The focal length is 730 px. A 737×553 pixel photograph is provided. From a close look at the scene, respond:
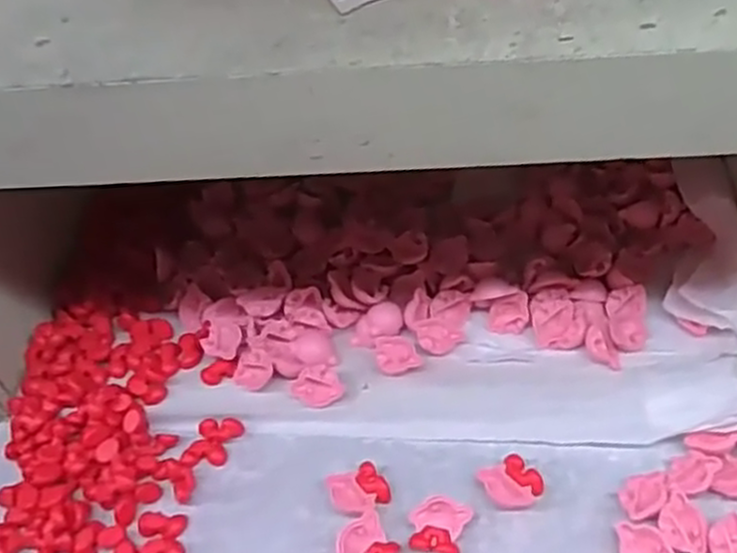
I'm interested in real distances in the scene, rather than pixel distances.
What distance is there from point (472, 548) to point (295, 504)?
0.120m

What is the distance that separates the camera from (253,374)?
55.8 centimetres

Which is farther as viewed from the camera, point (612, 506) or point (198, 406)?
point (198, 406)

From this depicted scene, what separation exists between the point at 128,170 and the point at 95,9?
9.5cm

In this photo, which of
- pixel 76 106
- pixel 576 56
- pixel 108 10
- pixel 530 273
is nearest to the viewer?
pixel 576 56

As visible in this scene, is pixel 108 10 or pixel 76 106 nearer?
pixel 76 106

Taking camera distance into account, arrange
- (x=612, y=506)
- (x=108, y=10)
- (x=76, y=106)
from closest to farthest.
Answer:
(x=76, y=106) < (x=108, y=10) < (x=612, y=506)

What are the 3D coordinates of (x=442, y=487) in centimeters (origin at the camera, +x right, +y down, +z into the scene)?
(5.2, 13.8, 49.3)

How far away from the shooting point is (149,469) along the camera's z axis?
53.3 centimetres

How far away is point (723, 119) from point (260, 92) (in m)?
0.217

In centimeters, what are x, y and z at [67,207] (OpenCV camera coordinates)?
(-24.3, -5.9, 62.9)

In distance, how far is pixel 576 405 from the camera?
1.663ft

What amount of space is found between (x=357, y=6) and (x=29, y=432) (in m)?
0.387

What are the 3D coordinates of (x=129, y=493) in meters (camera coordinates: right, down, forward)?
(-0.155, 0.141, 0.521)

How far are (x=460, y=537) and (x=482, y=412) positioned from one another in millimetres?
87

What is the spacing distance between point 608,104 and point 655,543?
0.267m

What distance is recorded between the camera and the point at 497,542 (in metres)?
0.463

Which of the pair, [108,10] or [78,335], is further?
[78,335]

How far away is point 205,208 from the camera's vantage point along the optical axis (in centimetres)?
66.9

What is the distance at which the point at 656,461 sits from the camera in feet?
1.596

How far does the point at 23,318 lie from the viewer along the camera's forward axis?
23.45 inches

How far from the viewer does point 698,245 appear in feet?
1.814

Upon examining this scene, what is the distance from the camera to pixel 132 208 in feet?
2.176
